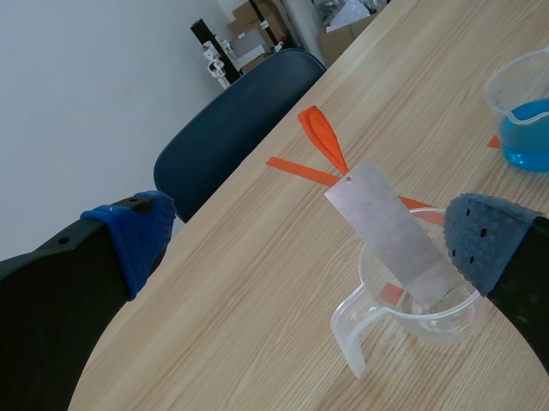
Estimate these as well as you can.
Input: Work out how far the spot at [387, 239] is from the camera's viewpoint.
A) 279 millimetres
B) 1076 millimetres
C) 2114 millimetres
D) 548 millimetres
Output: A
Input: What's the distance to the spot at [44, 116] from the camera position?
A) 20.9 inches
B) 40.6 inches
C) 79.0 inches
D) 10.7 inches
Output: B
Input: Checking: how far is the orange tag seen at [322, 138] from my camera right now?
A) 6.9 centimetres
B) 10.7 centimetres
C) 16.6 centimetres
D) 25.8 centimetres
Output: D
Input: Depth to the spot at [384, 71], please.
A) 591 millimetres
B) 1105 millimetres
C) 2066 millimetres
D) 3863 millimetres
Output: A
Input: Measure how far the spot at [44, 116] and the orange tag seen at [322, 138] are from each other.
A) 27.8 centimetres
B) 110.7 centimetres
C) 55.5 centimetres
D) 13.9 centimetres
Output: B
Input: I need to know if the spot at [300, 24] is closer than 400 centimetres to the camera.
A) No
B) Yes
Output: B
